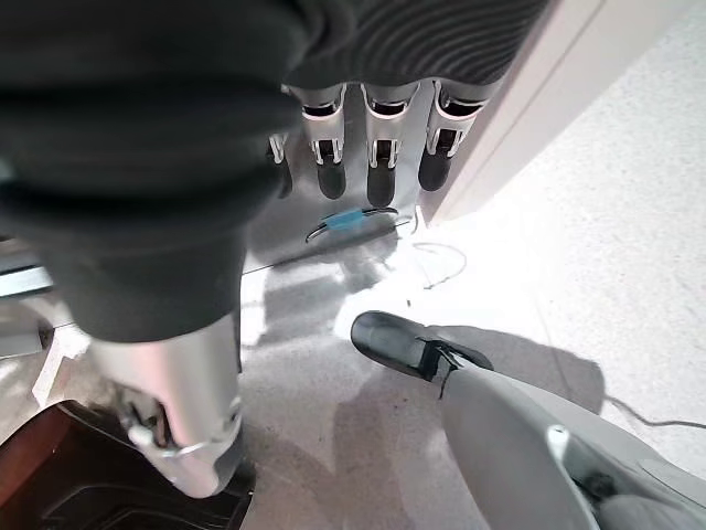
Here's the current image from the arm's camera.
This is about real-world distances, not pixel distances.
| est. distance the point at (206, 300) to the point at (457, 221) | 22 inches |
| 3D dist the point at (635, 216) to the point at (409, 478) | 21 inches |
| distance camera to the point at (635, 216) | 21 inches |
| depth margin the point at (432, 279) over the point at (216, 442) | 19 inches |
